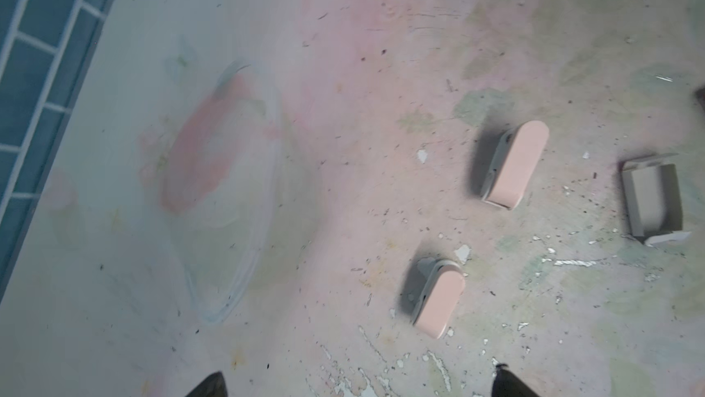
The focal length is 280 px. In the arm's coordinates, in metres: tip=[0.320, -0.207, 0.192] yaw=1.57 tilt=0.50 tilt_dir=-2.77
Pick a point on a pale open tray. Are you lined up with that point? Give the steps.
Pale open tray: at (651, 198)
Spot straight below the gripper: (390, 279)
Error right in the picture ≈ 0.216 m
Error up in the picture ≈ 0.071 m
Picture right, in the arm's axes = (cos(yaw), sin(yaw)) = (cos(1.57), sin(1.57)) = (0.001, 1.000)
Picture up, in the arm's axes = (-sin(yaw), cos(yaw)) = (-1.000, 0.001)
Move = error right × picture right + error up × picture up = 0.216 × (0.001, 1.000) + 0.071 × (-1.000, 0.001) = (-0.071, 0.216) m
Goal = tip + move = (0.320, -0.207) + (-0.071, 0.216) = (0.249, 0.009) m
Length of the move = √((-0.071)² + 0.216²) = 0.227 m
Lined up (within 0.02 m)? 0.227 ≥ 0.02, so no
